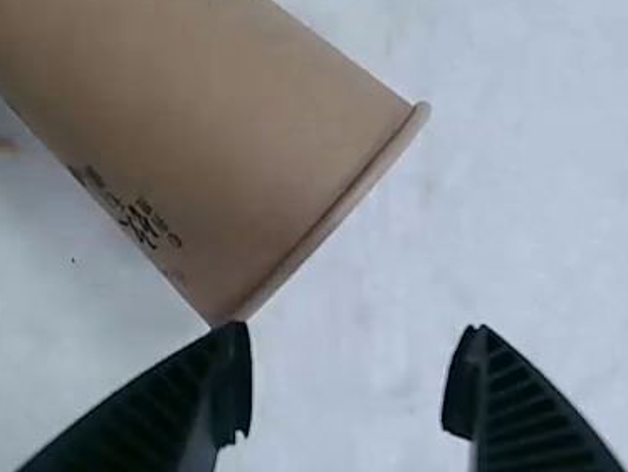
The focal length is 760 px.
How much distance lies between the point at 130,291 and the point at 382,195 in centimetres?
7.7

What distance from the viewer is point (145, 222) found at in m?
0.15

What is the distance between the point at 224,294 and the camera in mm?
146

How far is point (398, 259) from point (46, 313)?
10.3cm

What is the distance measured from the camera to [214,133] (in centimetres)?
13.7

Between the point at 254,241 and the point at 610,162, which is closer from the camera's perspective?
the point at 254,241

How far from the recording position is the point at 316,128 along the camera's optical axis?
0.446 feet

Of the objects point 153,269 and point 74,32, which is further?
point 153,269

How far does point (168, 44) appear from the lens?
13.9 centimetres

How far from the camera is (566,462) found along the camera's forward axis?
0.325 feet

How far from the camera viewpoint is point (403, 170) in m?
0.22

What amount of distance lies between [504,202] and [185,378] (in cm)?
13.2

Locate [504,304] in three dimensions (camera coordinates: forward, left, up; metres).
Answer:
(0.228, -0.056, -0.020)

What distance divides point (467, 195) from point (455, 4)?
5.3 centimetres

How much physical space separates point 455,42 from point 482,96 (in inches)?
0.66

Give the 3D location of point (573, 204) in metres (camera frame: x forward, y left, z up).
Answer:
(0.224, -0.075, 0.009)

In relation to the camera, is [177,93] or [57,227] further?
[57,227]

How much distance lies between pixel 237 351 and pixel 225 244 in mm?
22

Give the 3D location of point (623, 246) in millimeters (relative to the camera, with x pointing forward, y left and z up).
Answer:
(228, -90, -3)

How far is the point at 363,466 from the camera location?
0.770 feet

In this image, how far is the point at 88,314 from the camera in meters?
0.22
